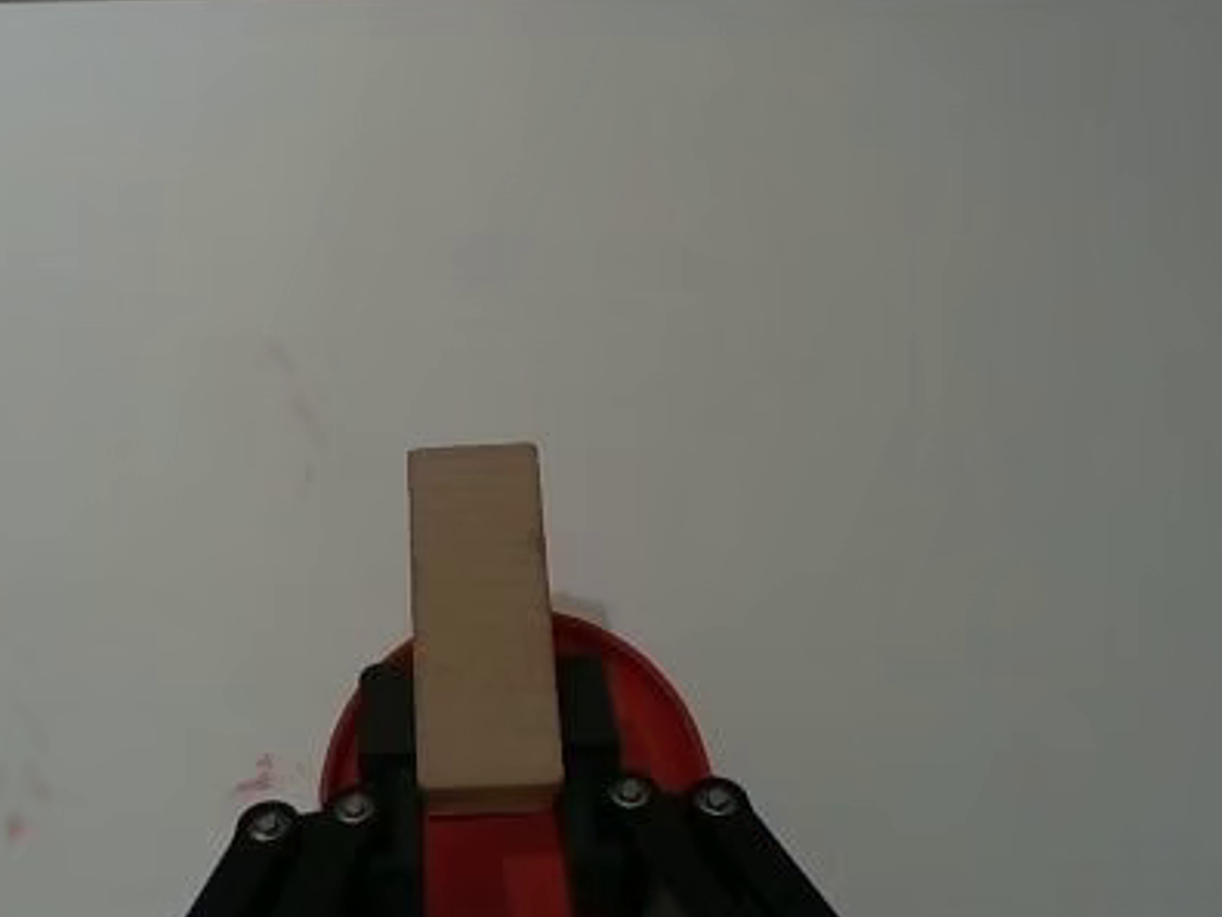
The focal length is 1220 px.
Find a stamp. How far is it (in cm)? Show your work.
Pixel: (482, 615)
Edge pixels: (474, 445), (492, 809)
Apparent span = √((492 - 474)² + (809 - 445)²) = 364 px
True span ≈ 4.9 cm
Distance = focal length × true span / apparent span = 1220 × 4.9 / 364 = 16.4 cm
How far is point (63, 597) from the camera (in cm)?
23.9
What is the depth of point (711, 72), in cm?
29.6
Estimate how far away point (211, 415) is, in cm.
25.9
